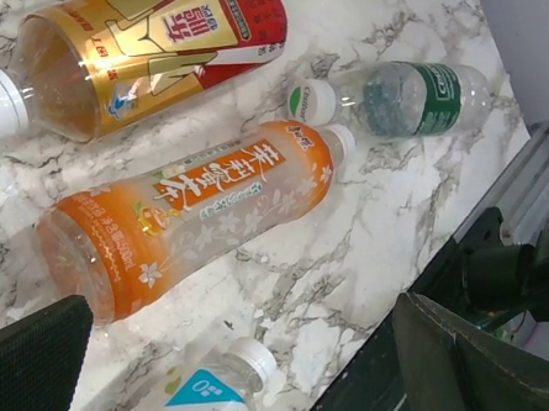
(1) Turning the picture a quarter turn clockwise, is the green-label bottle @ (406, 98) then below or above the red-gold bottle @ (147, 40)?
Solution: Below.
(2) If the red-gold bottle @ (147, 40) tows the green-label bottle @ (406, 98) behind it, which way is the pair heading in the image, right or left?
Solution: Left.
(3) Discarding the one that sits higher in the picture, which of the red-gold bottle @ (147, 40) or the orange bottle @ (196, 214) is kept?
Solution: The orange bottle.
